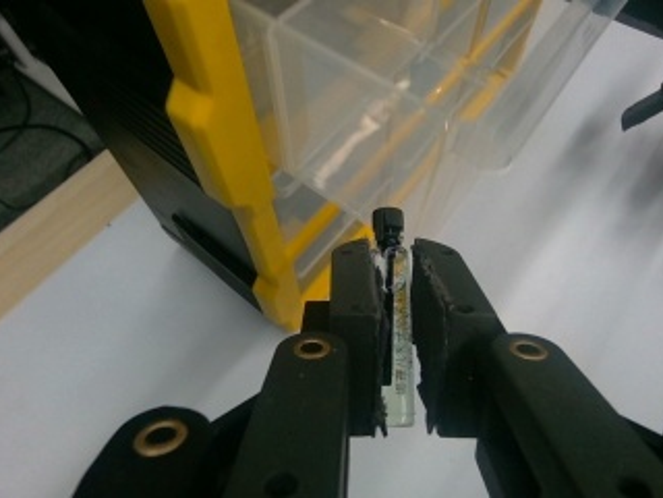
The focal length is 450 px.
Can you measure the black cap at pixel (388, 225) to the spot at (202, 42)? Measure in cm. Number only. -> 8.2
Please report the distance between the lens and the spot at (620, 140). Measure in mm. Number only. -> 478
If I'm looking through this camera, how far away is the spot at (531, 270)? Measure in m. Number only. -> 0.412
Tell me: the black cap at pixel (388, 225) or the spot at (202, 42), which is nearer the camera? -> black cap at pixel (388, 225)
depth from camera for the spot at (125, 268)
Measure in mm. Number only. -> 422
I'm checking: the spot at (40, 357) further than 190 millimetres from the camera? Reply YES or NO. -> YES
